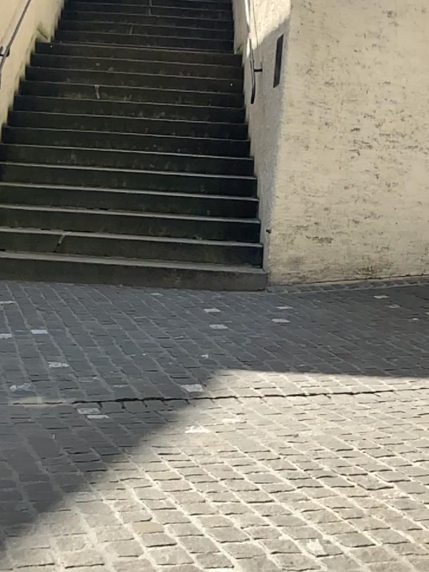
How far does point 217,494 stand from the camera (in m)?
3.02

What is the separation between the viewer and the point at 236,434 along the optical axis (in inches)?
147

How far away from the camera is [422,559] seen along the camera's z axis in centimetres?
260

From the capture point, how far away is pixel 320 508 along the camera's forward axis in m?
2.94

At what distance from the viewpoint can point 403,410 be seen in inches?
165

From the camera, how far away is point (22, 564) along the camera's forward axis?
239cm

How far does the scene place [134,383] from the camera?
455 centimetres

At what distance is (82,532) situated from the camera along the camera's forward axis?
2638 millimetres
